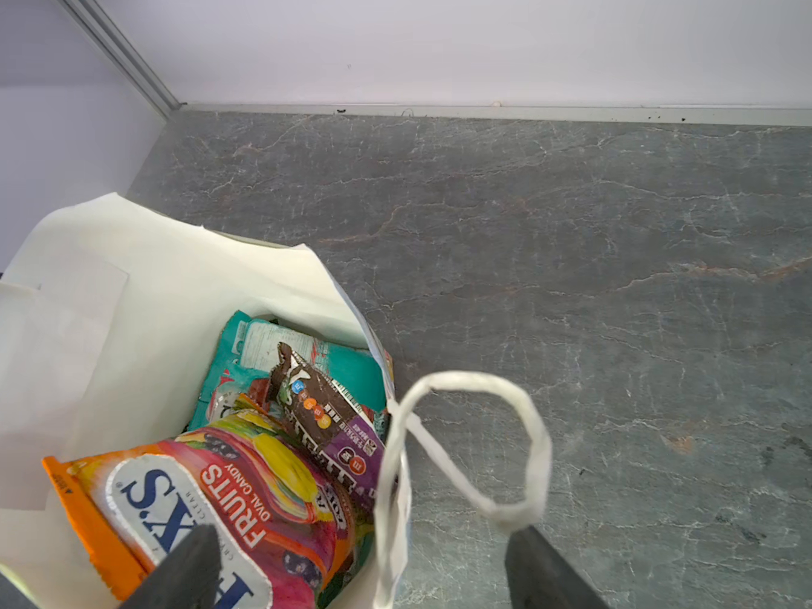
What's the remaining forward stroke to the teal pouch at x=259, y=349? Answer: 0.197 meters ahead.
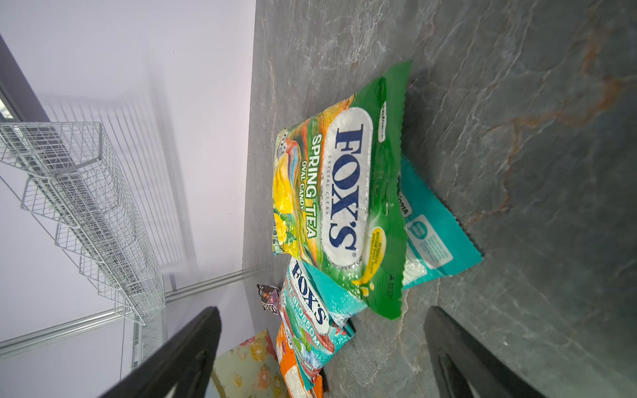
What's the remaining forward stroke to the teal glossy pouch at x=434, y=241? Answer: 0.046 meters ahead.
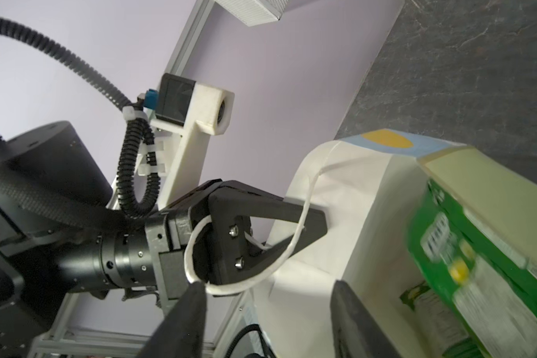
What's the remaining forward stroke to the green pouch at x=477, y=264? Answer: 0.062 meters ahead.
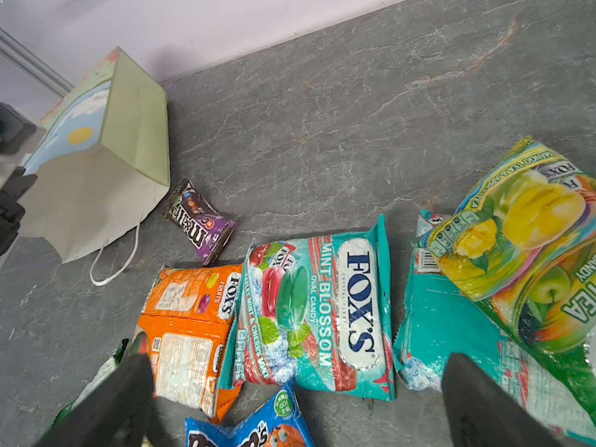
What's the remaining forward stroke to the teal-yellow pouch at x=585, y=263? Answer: 0.097 meters ahead.
